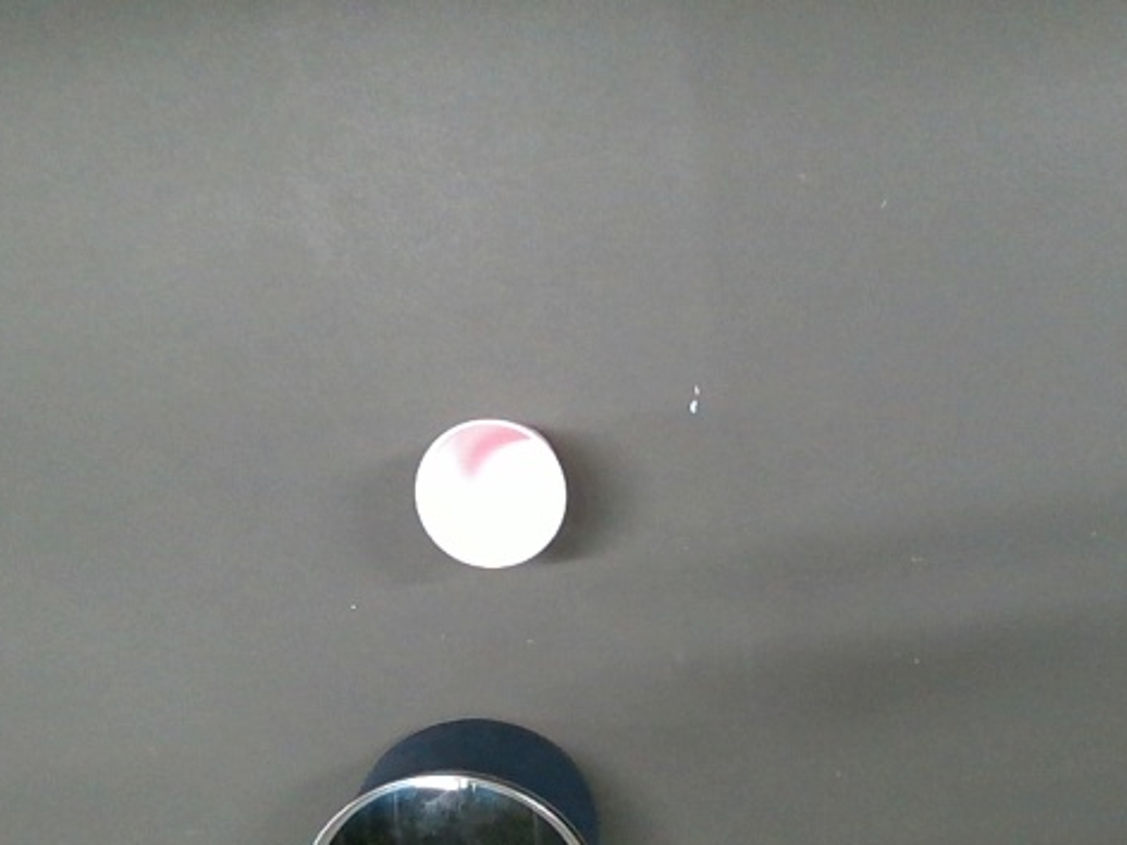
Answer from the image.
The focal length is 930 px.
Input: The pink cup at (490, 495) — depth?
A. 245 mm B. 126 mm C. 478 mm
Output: C. 478 mm
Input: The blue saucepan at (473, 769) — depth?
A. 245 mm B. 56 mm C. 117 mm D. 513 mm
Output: D. 513 mm
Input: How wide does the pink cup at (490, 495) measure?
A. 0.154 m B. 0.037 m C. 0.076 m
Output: C. 0.076 m
